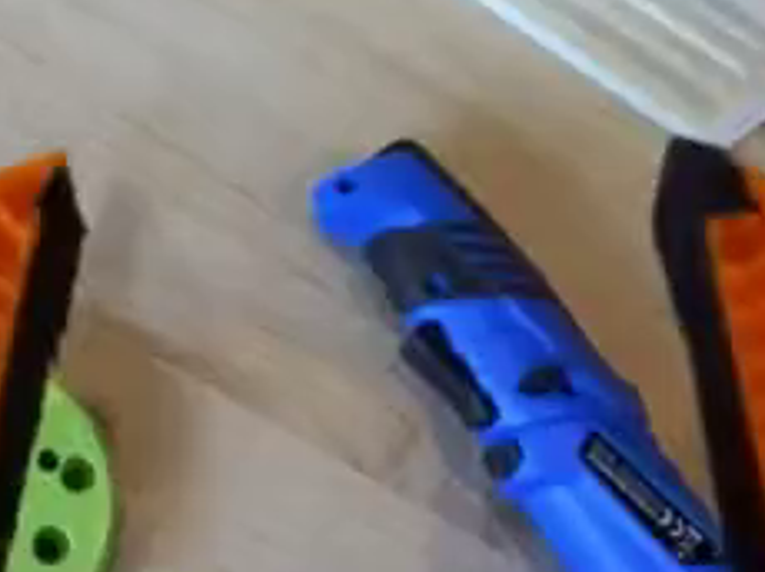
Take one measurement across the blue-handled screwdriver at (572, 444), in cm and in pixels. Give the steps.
Real size ≈ 5.1 cm
Edge pixels: (498, 495), (641, 398)
Size in pixels = √((641 − 498)² + (495 − 398)²) = 173 px
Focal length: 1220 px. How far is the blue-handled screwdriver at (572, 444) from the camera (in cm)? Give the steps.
Distance = focal length × real size / size in pixels = 1220 × 5.1 / 173 = 36.0 cm
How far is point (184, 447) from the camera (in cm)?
35.9
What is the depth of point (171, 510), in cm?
35.0
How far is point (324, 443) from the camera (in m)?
0.372
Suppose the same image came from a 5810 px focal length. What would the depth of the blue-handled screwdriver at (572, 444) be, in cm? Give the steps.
Distance = focal length × real size / size in pixels = 5810 × 5.1 / 173 = 171.3 cm
